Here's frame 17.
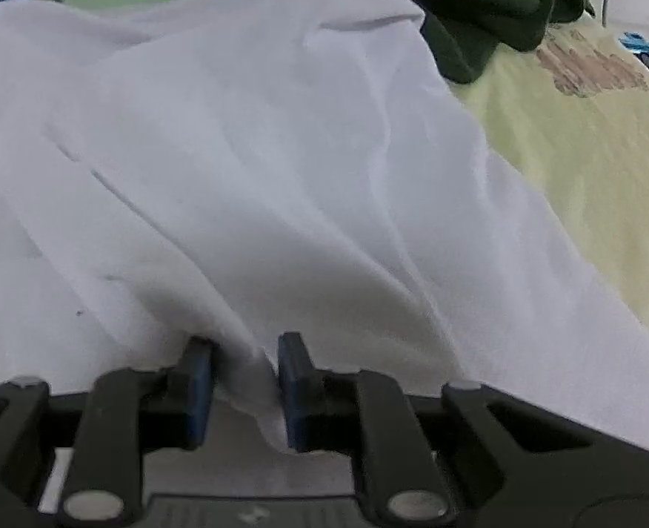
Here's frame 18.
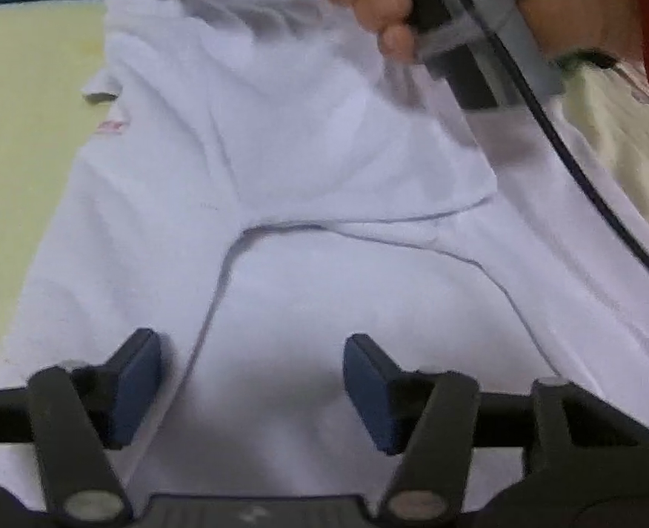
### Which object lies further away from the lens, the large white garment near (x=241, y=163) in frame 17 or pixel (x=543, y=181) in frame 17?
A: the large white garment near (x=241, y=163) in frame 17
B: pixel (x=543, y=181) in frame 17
B: pixel (x=543, y=181) in frame 17

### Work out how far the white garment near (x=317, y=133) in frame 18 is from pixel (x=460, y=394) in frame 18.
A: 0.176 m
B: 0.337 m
A: 0.176 m

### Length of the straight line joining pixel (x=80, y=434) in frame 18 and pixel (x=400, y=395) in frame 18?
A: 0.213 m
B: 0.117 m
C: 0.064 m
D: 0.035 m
C: 0.064 m

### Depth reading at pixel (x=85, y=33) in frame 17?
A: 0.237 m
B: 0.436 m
A: 0.237 m

